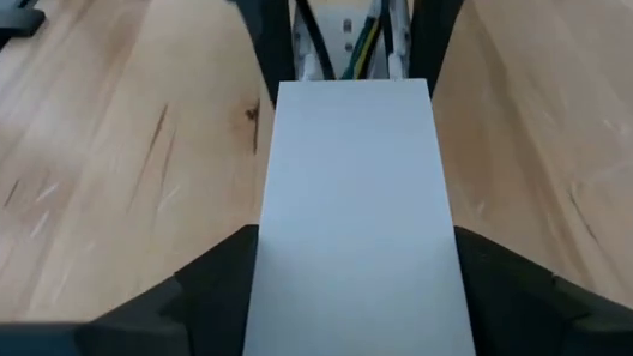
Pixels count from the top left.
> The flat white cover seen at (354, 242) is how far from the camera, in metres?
Approximately 0.095 m.
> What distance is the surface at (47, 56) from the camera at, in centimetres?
Roughly 25.2 cm from the viewpoint.
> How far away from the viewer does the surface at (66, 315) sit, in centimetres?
About 14.6 cm from the camera.
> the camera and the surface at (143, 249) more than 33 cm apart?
No.
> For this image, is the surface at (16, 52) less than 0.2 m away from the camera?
No.
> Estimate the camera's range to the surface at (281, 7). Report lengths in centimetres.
Looks like 14.1 cm.
